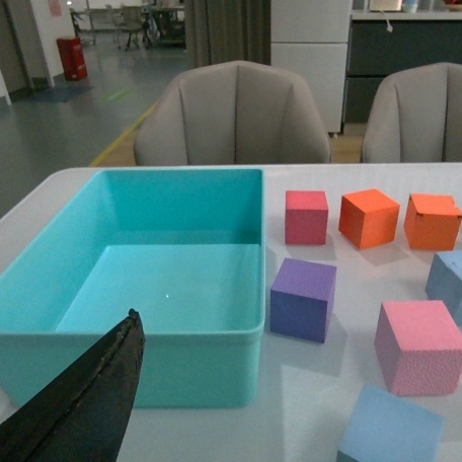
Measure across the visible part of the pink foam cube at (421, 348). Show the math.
Physical span ≈ 8.4 cm
Opposite edges: (421, 301), (421, 395)
Span in pixels = 395 - 301 = 94 px
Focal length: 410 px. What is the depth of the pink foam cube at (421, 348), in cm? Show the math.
Depth = focal length * physical span / span in pixels = 410 * 8.4 / 94 = 36.6 cm
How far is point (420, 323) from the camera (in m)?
0.36
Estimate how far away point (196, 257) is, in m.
0.56
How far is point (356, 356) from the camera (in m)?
0.41
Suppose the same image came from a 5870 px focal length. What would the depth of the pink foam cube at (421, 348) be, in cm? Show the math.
Depth = focal length * physical span / span in pixels = 5870 * 8.4 / 94 = 524.6 cm
